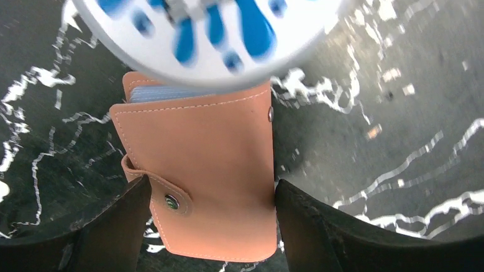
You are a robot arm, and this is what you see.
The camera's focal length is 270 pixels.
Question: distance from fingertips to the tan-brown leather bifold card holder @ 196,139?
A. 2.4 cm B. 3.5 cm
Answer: B

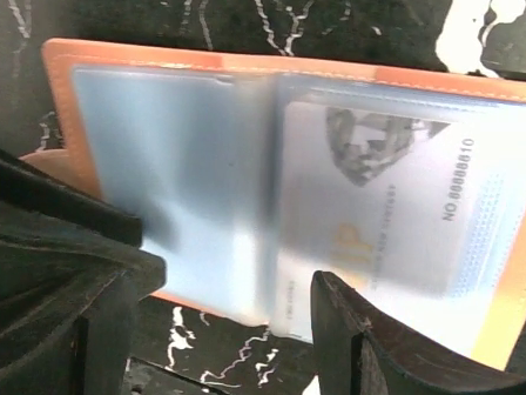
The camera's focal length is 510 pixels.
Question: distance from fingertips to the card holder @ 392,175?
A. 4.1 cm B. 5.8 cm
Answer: B

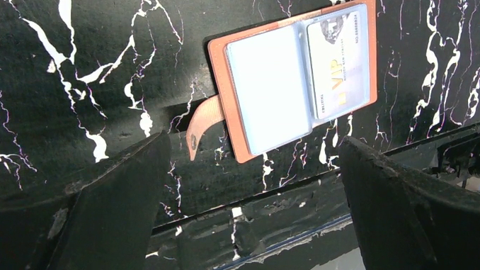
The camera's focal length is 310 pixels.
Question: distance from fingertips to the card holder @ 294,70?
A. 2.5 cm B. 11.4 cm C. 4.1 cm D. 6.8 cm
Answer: B

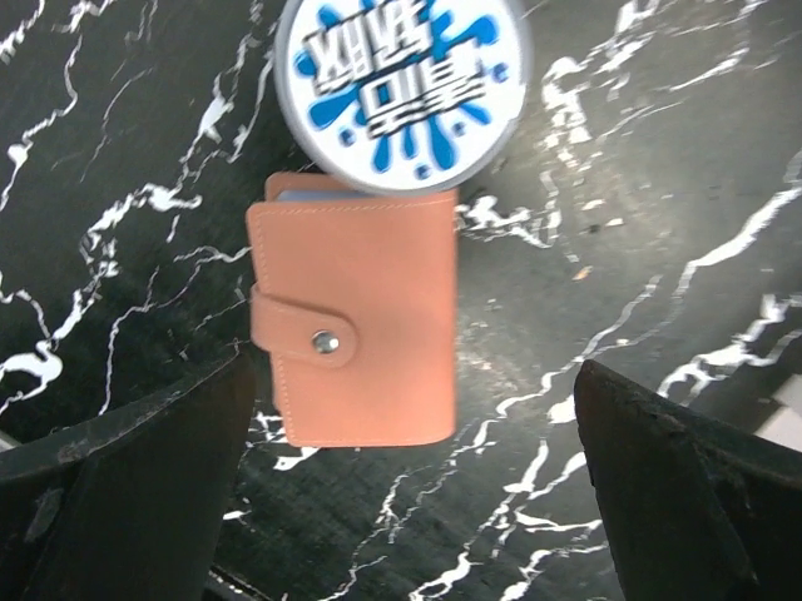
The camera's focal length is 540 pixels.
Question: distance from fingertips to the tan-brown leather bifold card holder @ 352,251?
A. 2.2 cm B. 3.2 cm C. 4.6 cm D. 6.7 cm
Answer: D

